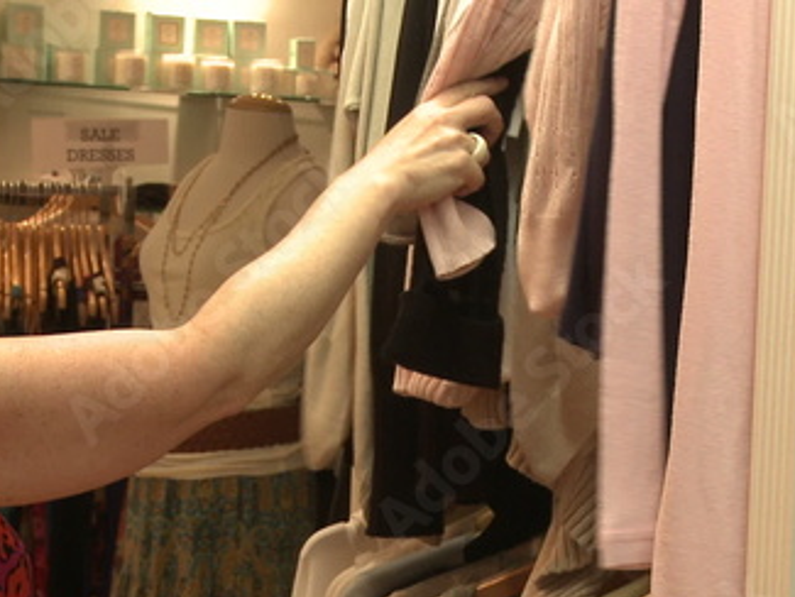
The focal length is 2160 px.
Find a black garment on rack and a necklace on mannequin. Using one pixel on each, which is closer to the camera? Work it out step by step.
Black garment on rack: at (424, 426), depth ≈ 275.5 cm
Necklace on mannequin: at (201, 226), depth ≈ 355.4 cm
Depths: 275.5 < 355.4
Closer to the camera: black garment on rack
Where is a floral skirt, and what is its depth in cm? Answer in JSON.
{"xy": [206, 578], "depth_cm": 362.9}
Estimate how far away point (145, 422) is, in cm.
201.7
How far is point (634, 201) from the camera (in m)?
2.058
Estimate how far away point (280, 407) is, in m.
3.612
